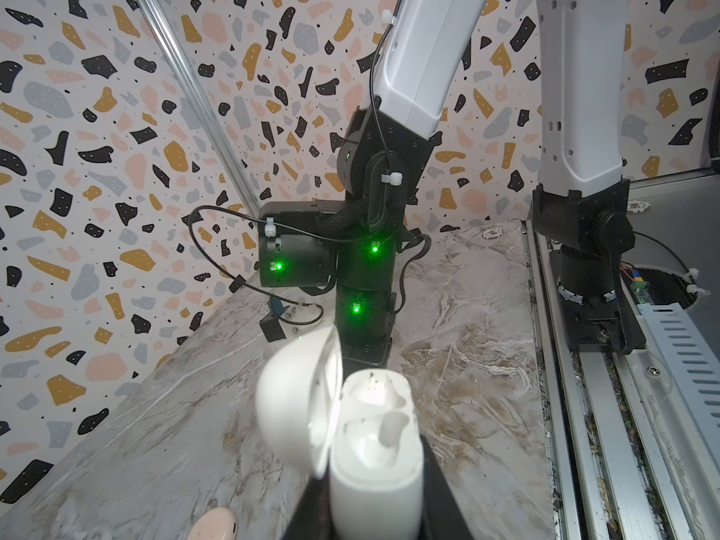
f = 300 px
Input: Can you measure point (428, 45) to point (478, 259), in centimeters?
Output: 39.6 cm
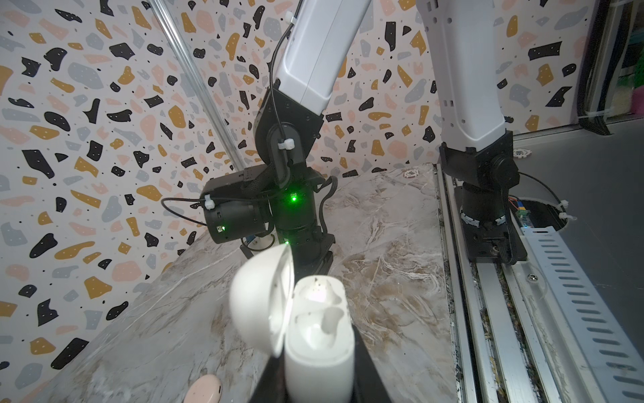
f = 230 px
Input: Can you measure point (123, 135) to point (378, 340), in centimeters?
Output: 76.0 cm
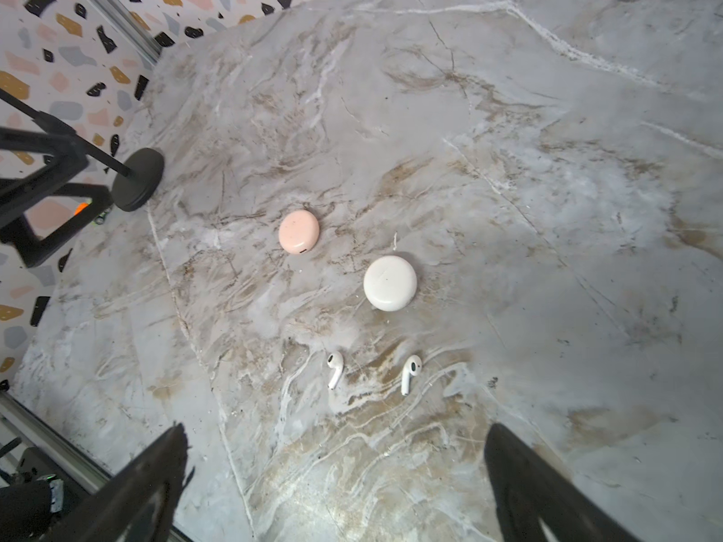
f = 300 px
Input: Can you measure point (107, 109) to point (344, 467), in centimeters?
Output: 80.4 cm
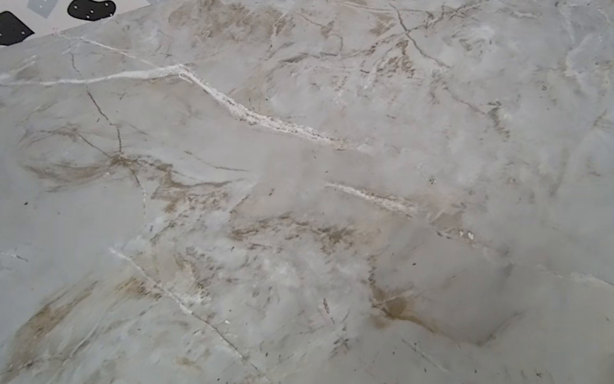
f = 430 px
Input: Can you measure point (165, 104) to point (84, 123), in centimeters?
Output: 7.3 cm
